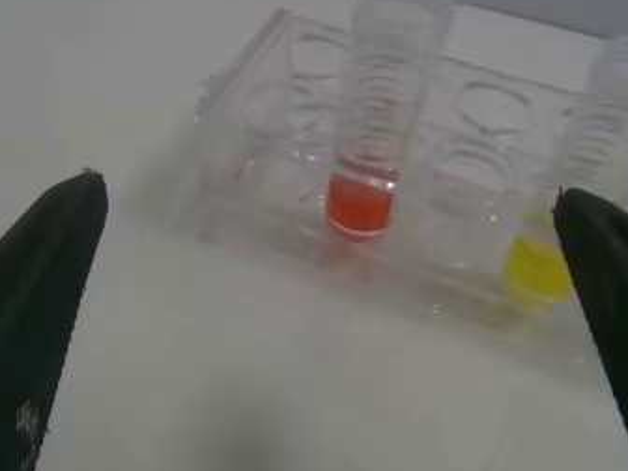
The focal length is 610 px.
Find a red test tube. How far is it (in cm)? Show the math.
Location: (367, 122)
Edges: (343, 97), (417, 119)
Span in pixels = √((417 − 343)² + (119 − 97)²) = 77 px
Actual span ≈ 2.7 cm
Distance = focal length × actual span / span in pixels = 610 × 2.7 / 77 = 21.4 cm
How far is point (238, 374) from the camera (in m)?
0.234
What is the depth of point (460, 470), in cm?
21.3
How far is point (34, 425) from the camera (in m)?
0.088
